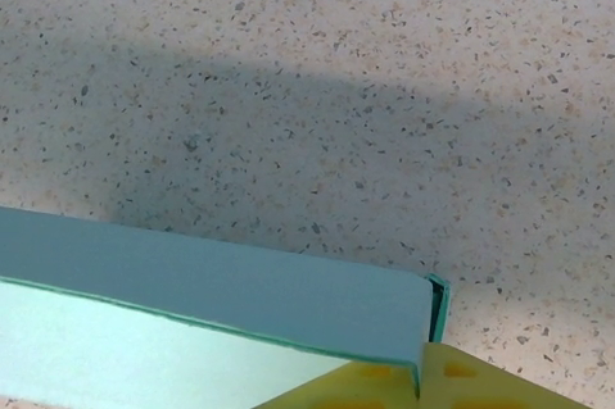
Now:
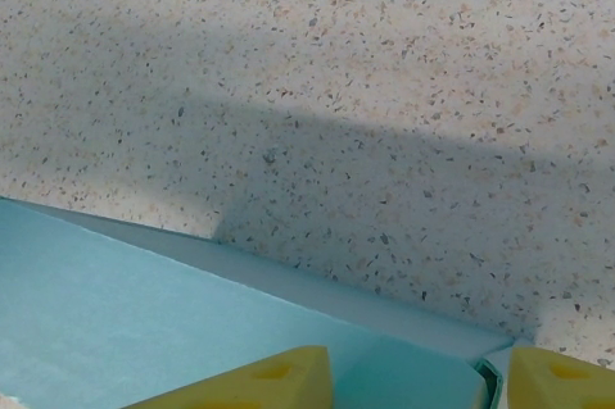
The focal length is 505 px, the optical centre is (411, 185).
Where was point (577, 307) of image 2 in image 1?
[499, 290]
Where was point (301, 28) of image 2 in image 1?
[226, 12]
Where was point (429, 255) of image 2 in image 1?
[361, 244]
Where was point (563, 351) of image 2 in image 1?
[484, 333]
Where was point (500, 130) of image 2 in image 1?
[429, 125]
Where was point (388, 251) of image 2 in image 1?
[319, 241]
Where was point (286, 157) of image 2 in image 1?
[210, 144]
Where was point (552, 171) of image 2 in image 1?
[478, 165]
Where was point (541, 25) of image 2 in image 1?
[468, 29]
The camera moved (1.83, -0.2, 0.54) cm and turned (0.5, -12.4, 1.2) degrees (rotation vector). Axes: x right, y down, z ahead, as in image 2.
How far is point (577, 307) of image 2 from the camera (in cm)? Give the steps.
Same point in image 1: (499, 290)
Lens distortion: small
Corrected for the turn = (499, 290) rotated by (-0.5, 12.4, -1.2) degrees = (621, 298)
Parallax in x = 621 - 577 = 44 px
Pixels from centre = 621 - 411 = 210 px
Depth = (focal length × move right - pixels from centre × move ahead) / parallax = (505 × 1.83 - 210 × 0.54) / 44 = (924.15 - 113.4) / 44 = 810.75 / 44 = 18.4 cm
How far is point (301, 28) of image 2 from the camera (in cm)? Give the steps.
Same point in image 1: (226, 12)
Lens distortion: small
Corrected for the turn = (226, 12) rotated by (-0.5, 12.4, -1.2) degrees = (340, 29)
Parallax in x = 340 - 301 = 39 px
Pixels from centre = 340 - 411 = -71 px
Depth = (focal length × move right - pixels from centre × move ahead) / parallax = (505 × 1.83 - (-71) × 0.54) / 39 = (924.15 - (-38.34)) / 39 = 962.49 / 39 = 24.7 cm
